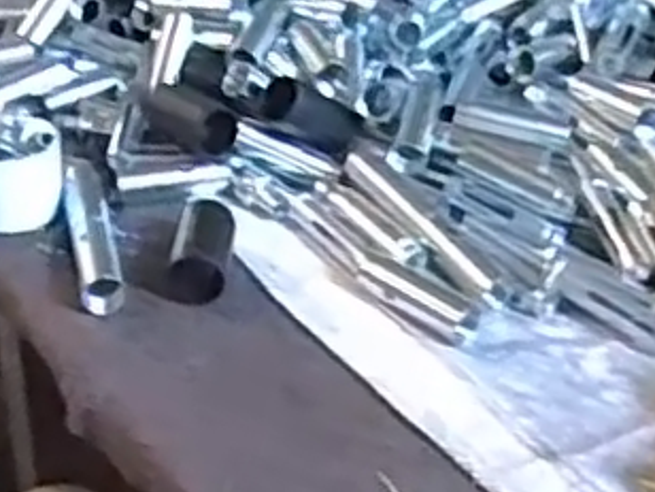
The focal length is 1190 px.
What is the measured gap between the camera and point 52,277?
26.54 inches

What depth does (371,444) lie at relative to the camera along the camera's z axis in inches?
22.52

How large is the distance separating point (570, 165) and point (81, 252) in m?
0.304

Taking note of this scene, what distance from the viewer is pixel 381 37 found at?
0.845 meters

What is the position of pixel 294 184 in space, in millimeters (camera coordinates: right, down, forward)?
(-22, -38, 743)

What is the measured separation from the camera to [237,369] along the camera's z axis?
0.614 metres

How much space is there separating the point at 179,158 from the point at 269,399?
21.8 cm

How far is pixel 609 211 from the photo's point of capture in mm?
716

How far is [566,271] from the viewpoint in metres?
0.667

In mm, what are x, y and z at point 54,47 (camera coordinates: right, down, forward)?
(-201, -145, 859)

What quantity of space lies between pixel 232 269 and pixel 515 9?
0.360 m

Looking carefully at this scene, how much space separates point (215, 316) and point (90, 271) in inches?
2.87

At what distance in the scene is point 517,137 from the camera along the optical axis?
2.512 feet

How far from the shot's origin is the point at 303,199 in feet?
2.407

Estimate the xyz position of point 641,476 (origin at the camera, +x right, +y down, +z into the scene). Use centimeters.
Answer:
(14.4, 10.7, 56.9)

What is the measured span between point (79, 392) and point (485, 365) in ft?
0.699

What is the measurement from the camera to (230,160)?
0.750 meters

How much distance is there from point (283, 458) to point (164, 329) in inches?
4.39
